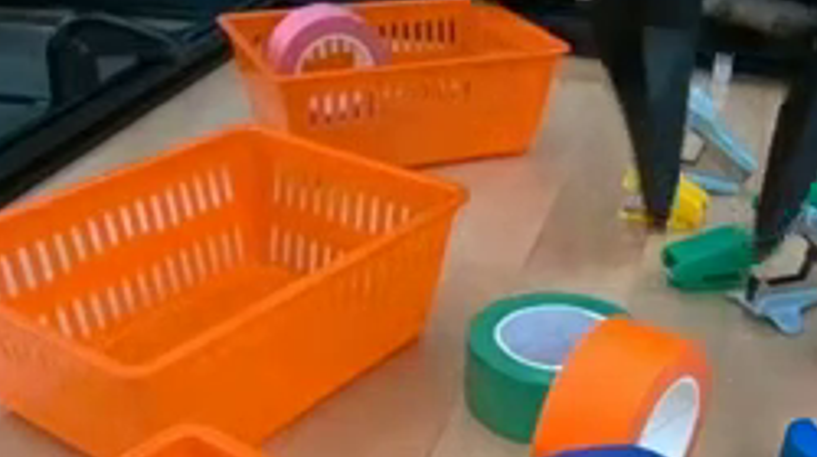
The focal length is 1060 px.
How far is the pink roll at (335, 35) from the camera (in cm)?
56.3
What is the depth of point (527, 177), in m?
0.53
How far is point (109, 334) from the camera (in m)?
0.39
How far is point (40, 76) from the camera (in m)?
3.19
